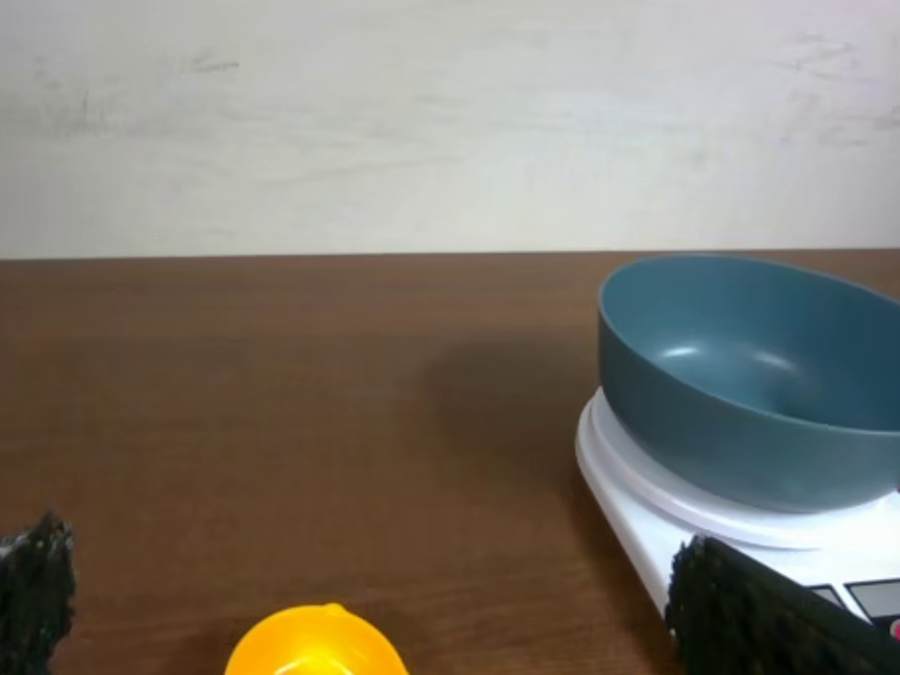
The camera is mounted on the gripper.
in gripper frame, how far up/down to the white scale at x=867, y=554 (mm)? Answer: 146 millimeters down
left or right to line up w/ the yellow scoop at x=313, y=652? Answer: left
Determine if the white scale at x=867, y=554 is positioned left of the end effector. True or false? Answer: false
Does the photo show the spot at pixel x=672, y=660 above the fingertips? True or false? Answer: false
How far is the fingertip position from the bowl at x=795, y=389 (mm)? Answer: 359 millimeters
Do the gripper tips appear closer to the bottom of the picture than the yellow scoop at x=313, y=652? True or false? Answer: false
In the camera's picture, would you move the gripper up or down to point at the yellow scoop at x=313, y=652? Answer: down
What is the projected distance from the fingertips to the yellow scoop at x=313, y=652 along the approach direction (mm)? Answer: 95 millimeters
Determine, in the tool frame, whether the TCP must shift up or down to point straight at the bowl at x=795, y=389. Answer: down
